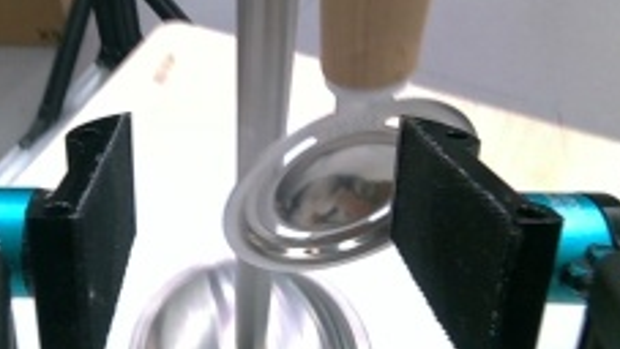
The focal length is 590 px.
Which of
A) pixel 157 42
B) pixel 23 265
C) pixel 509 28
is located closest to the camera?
pixel 23 265

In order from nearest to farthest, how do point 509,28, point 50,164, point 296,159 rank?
point 296,159 → point 50,164 → point 509,28

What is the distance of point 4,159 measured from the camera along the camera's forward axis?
129.0cm

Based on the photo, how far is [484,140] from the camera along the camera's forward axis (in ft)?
1.75

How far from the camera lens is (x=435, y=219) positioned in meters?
0.10

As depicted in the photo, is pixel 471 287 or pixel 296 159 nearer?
pixel 471 287

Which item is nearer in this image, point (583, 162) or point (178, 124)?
point (178, 124)

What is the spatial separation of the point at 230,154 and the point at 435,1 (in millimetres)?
1486

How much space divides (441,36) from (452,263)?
1.68m

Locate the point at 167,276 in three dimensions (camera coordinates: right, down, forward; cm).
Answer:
(-9.7, 7.0, 39.8)

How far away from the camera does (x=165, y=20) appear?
142.0 cm

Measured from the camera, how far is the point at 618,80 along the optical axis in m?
1.62

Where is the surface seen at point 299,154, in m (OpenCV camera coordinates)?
(-0.004, -0.006, 0.168)

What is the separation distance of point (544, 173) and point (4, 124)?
4.192 ft

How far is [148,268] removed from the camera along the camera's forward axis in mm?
402

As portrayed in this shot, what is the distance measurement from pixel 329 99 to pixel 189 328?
9.90 inches

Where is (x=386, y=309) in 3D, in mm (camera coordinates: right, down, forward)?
(47, 87, 403)

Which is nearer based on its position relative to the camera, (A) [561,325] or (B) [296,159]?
(B) [296,159]

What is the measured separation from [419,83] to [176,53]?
1.06 meters

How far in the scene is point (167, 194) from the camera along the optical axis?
0.44 meters

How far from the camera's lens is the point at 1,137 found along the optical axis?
4.393 ft

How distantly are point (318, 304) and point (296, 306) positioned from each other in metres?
0.01

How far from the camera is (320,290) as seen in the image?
39.7 centimetres
